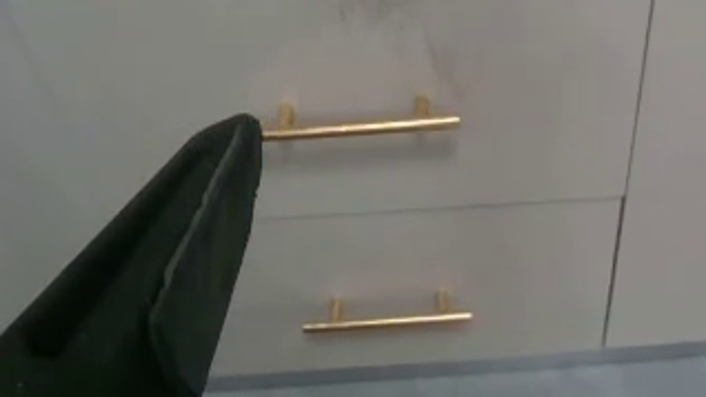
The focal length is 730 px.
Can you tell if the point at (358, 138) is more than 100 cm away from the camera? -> No
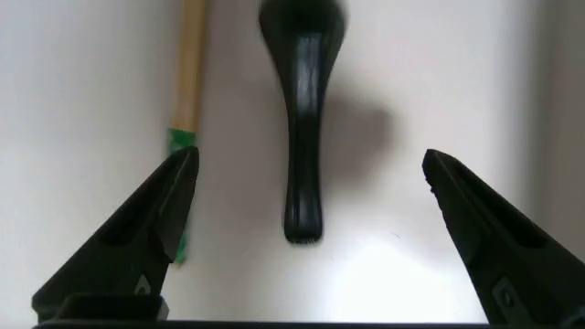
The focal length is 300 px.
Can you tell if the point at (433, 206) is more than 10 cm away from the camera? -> Yes
